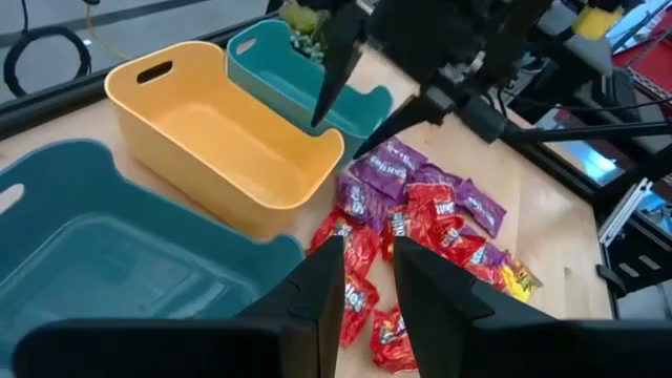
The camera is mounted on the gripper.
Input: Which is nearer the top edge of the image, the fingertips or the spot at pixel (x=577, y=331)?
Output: The fingertips are closer to the top edge than the spot at pixel (x=577, y=331).
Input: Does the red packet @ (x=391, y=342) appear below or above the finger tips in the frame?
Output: The red packet @ (x=391, y=342) appears below the finger tips in the frame.
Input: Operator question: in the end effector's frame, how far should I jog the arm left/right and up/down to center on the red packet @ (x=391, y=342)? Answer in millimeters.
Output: Move the gripper 38 millimeters right and 183 millimeters down.
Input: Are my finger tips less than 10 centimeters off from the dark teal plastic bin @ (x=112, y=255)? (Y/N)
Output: N
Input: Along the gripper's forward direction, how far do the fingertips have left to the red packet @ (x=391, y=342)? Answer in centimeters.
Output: Around 15.1 centimeters to go.
